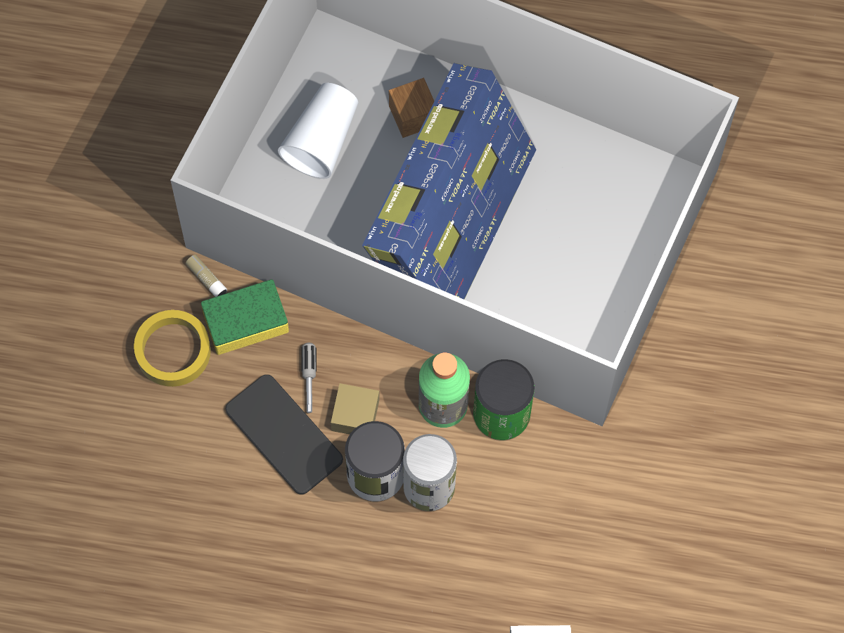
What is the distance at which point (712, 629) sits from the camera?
9.757ft

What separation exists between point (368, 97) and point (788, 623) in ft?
2.957

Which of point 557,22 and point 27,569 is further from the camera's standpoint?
point 557,22

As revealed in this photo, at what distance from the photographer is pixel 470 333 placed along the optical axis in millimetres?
2971

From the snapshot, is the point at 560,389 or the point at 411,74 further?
the point at 411,74

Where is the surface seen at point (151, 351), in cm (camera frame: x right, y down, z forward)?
(-35.3, 4.5, 310.2)

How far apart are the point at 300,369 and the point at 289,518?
0.201 meters

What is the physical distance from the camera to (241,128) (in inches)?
124.02

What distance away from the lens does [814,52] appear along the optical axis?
128.43 inches

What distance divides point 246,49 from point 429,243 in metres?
0.339

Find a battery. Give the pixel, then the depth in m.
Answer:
[206, 276], 3.120 m

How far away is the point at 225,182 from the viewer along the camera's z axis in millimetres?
3185

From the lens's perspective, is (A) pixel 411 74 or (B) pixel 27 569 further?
(A) pixel 411 74

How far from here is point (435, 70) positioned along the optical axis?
10.649 feet

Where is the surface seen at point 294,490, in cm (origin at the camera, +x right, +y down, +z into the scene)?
(-16.3, 22.2, 303.3)

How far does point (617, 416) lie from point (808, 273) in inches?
12.88

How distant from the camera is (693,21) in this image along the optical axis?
10.755 ft

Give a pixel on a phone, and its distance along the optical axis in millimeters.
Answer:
(284,434), 3054 millimeters

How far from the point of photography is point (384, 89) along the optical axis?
3.235 meters
